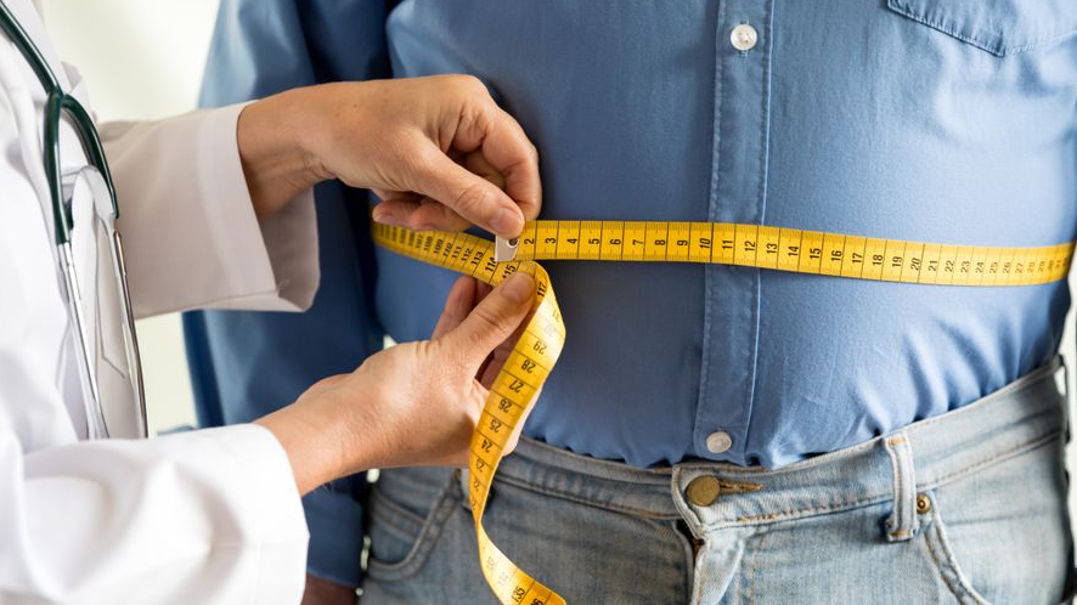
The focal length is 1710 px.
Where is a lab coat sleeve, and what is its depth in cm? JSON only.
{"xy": [204, 220], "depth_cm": 88.9}
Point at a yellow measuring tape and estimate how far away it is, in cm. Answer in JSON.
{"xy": [675, 250], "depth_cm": 78.4}
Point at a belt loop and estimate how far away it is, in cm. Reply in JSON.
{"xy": [901, 488], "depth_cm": 80.4}
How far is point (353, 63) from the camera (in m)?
0.926
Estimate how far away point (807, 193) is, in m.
0.781
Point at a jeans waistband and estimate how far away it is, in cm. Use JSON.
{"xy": [816, 474], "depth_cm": 81.2}
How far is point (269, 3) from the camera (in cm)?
90.8
